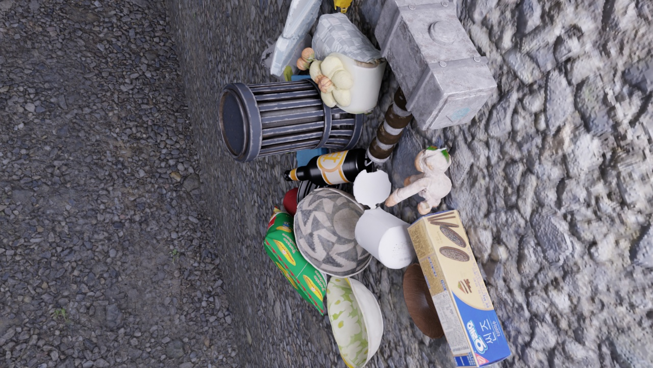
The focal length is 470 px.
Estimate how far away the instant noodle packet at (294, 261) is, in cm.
104.6
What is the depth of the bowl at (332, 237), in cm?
91.2
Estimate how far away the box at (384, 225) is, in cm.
77.2
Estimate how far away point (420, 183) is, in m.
0.620
